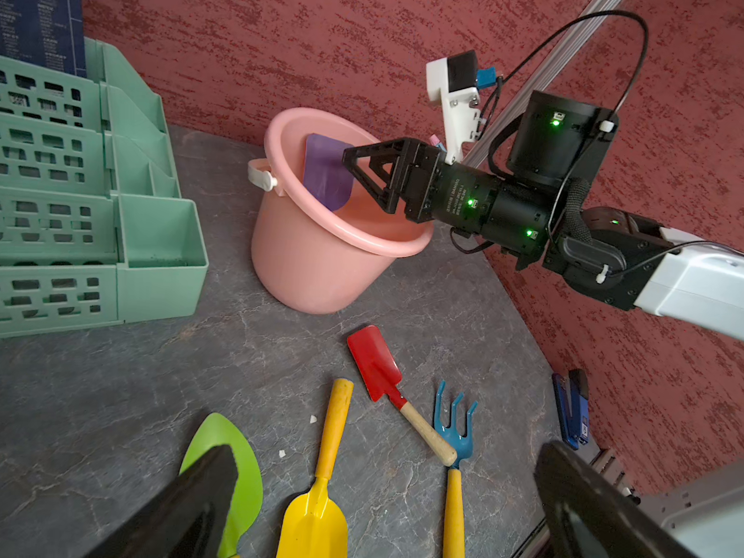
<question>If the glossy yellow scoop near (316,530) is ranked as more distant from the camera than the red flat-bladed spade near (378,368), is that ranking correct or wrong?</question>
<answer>wrong</answer>
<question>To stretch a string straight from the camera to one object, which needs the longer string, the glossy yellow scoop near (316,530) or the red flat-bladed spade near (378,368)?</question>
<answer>the red flat-bladed spade</answer>
